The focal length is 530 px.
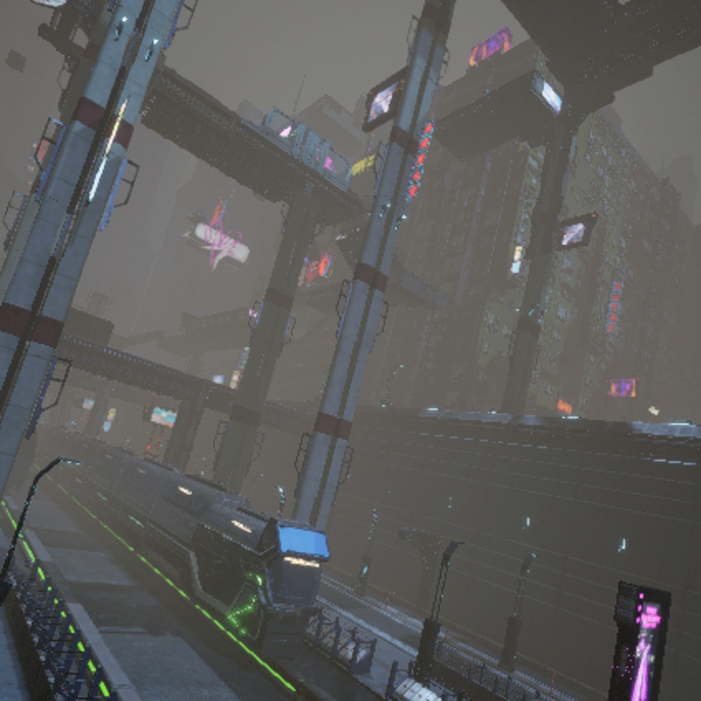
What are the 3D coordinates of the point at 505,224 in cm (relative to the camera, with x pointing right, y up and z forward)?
(1648, 1334, 5786)

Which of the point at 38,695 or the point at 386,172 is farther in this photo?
the point at 386,172

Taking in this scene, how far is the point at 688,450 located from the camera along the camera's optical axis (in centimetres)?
2698

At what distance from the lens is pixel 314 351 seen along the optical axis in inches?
3026

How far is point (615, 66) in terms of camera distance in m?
40.4

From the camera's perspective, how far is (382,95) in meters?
36.6

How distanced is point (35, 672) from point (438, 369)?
46.6m

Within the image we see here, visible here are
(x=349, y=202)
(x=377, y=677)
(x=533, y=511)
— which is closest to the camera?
(x=377, y=677)

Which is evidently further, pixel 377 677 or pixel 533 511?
pixel 533 511

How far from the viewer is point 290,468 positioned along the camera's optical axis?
52.9 metres

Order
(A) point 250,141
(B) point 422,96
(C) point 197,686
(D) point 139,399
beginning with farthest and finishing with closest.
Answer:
(D) point 139,399
(A) point 250,141
(B) point 422,96
(C) point 197,686

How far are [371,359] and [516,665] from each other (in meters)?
42.5

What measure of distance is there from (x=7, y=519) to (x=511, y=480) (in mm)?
33119

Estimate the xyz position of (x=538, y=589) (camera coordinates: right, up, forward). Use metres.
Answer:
(10.75, -13.73, 29.59)

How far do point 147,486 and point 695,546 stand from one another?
31.2 metres

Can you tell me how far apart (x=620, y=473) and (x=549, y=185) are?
24956 mm

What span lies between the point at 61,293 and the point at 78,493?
29.3 metres

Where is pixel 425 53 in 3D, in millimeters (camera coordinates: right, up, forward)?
(4719, 18582, 34825)

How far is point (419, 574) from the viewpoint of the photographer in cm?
3639

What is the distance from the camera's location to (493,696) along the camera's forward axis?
18789 mm

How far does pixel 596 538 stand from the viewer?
1122 inches

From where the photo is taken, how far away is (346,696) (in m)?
18.4

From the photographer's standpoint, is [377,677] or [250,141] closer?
[377,677]
